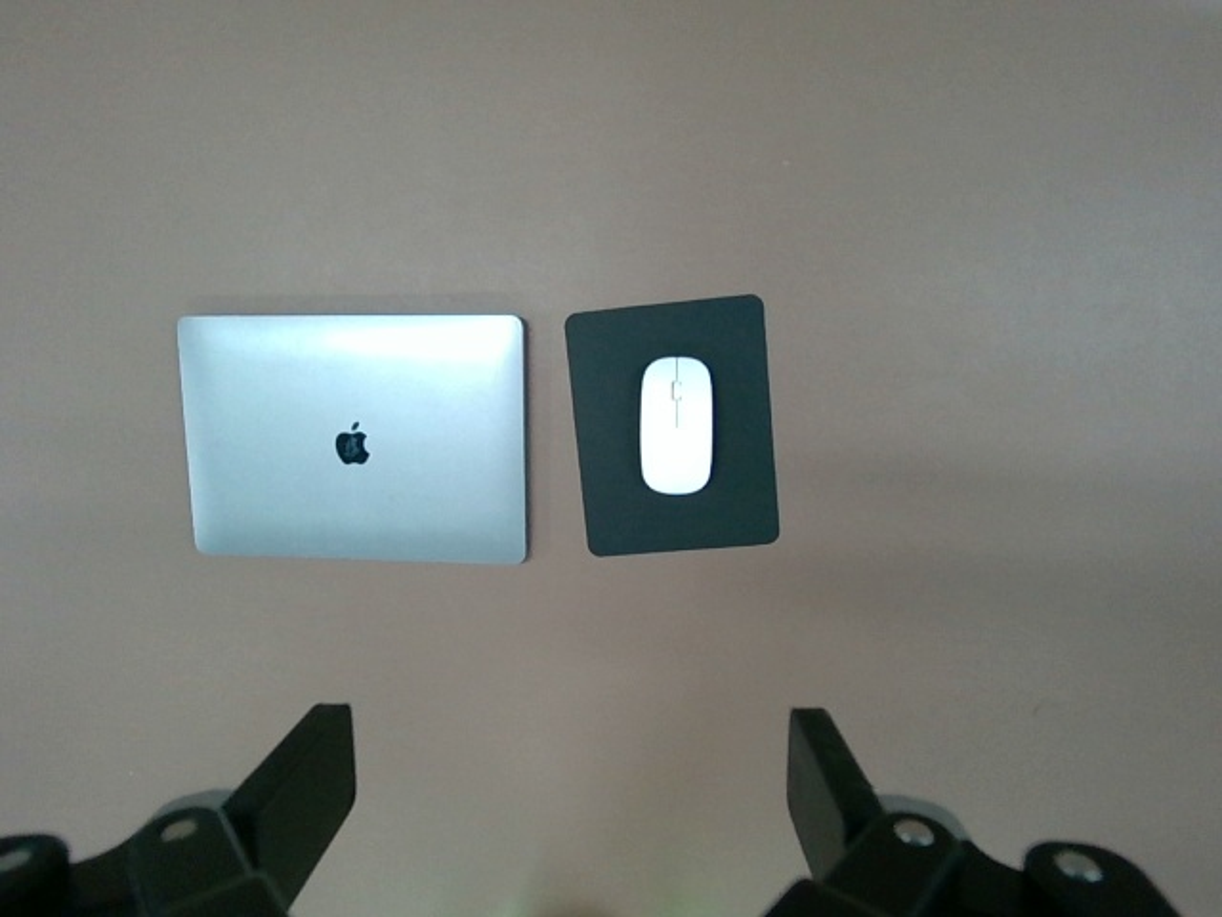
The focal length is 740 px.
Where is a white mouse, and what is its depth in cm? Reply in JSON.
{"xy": [676, 383], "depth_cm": 60.2}
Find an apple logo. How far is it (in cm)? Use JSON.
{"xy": [350, 444], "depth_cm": 63.5}
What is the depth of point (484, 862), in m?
0.695
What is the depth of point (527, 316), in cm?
61.8
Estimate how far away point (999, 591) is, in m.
0.622
